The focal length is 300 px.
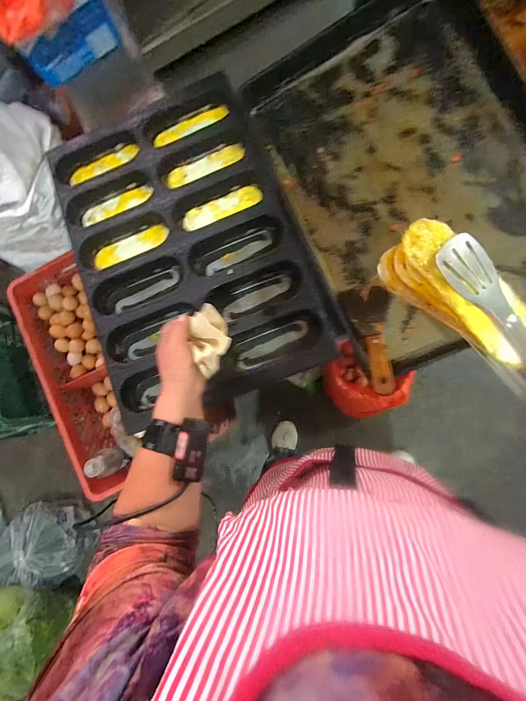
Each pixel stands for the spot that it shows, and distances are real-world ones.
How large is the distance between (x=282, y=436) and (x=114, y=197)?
959 millimetres

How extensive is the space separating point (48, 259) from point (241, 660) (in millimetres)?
1011

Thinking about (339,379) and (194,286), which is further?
(339,379)

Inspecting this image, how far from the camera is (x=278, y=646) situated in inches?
6.36

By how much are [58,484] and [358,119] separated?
1.677 metres

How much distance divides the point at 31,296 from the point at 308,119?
876 millimetres

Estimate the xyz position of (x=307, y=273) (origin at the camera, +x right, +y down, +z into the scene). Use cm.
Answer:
(8.1, -14.0, 53.7)

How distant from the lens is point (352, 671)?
15.2 cm

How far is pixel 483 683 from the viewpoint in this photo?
146mm

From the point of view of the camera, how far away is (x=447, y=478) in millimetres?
1168

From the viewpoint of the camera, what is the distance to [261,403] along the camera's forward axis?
4.244 feet

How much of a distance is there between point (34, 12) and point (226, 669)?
979 millimetres

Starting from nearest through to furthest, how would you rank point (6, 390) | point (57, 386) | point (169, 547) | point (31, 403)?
point (169, 547), point (57, 386), point (6, 390), point (31, 403)

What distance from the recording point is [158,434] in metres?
0.368

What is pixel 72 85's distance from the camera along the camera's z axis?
70.1 centimetres

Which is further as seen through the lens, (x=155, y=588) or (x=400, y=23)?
(x=400, y=23)

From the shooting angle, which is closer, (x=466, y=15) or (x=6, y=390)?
(x=466, y=15)

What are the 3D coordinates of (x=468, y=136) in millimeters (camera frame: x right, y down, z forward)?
(350, -363, 501)

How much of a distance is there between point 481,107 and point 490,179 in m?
0.120

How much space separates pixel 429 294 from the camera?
0.899 ft

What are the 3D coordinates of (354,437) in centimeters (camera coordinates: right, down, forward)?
(39.4, 37.3, 126.4)

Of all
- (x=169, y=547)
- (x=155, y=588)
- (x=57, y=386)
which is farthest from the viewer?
(x=57, y=386)

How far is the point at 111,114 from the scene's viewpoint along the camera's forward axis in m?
0.701
